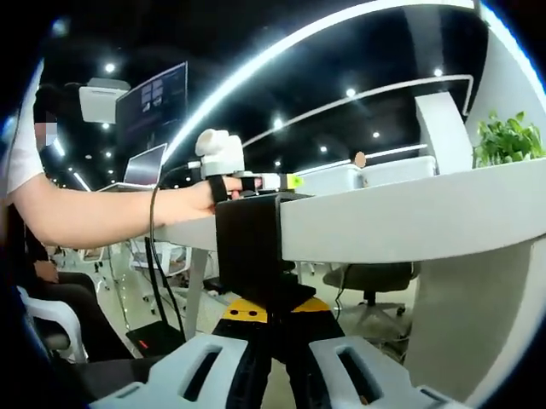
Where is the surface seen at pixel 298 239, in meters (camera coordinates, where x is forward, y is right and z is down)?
(0.070, 0.006, 0.013)

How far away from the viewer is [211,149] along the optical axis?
0.838 feet

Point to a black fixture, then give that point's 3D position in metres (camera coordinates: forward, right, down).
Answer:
(249, 243), at (0.085, -0.016, 0.018)

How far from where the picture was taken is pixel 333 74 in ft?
7.369

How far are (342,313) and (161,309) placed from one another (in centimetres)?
117.4

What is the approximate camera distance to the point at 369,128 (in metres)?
3.639

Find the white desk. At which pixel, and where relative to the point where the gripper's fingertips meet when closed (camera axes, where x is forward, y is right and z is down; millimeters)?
[401,223], offset (-82, 24, -50)

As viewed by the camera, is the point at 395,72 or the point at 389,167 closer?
the point at 389,167

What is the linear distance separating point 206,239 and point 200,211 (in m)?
0.147

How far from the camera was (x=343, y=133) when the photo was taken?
13.105 ft

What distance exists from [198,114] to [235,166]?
3039 millimetres

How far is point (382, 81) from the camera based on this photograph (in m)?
2.161

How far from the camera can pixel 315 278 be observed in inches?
83.52

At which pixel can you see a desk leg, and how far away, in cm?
[194, 294], 64.2 cm

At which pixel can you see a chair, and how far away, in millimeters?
(371, 285), 761 millimeters

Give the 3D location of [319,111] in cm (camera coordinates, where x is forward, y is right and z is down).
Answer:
(303.1, 70.7, -178.2)

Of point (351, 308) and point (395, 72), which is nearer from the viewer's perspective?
point (351, 308)

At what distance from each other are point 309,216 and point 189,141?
4876mm

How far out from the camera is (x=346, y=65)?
78.77 inches

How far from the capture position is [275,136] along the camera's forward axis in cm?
422.0

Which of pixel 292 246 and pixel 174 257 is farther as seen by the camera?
pixel 174 257
